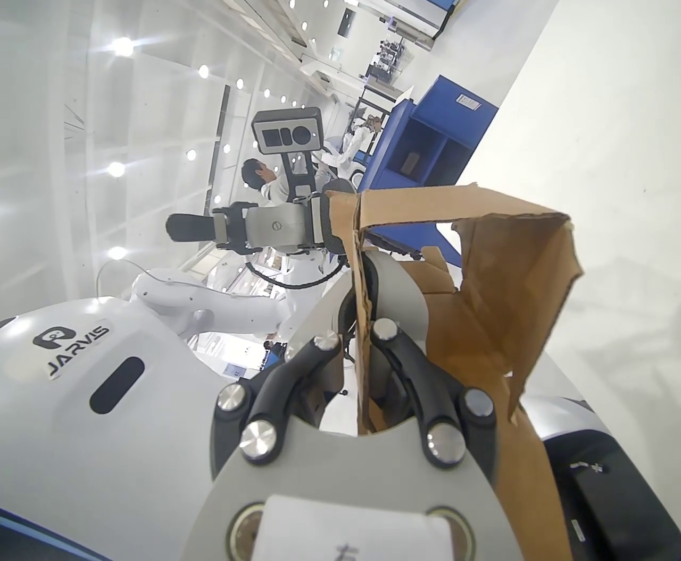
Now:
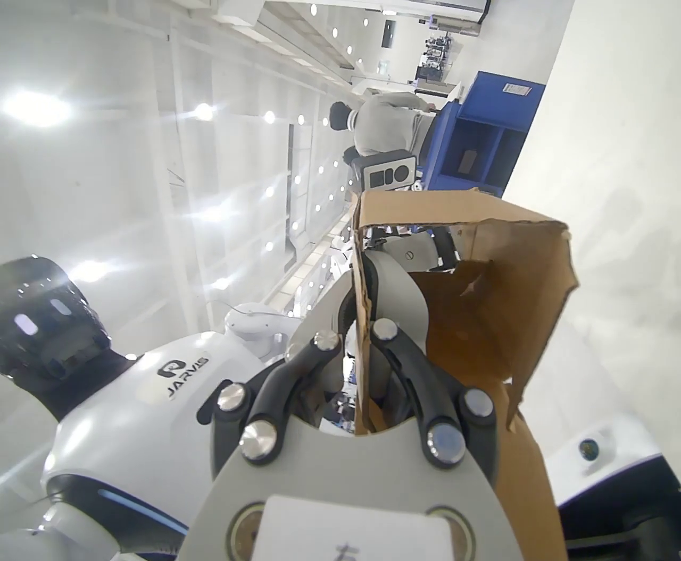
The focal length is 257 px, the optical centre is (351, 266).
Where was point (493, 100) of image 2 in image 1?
[446, 107]
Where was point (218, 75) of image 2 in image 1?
[150, 6]
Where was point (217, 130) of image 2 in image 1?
[137, 72]
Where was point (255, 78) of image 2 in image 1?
[194, 23]
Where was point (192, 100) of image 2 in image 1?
[111, 31]
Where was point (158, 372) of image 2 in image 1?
[35, 340]
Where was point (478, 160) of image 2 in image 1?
[420, 164]
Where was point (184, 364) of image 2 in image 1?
[73, 333]
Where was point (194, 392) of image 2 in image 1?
[89, 370]
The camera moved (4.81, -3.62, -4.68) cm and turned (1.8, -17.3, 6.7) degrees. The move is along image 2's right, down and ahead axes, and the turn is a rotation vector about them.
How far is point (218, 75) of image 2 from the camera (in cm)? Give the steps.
Same point in image 1: (150, 6)
Lens distortion: too large to triangulate
Estimated depth ~ 367.4 cm
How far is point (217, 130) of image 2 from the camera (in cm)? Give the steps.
Same point in image 1: (137, 72)
Lens distortion: too large to triangulate
Estimated depth ~ 386.0 cm
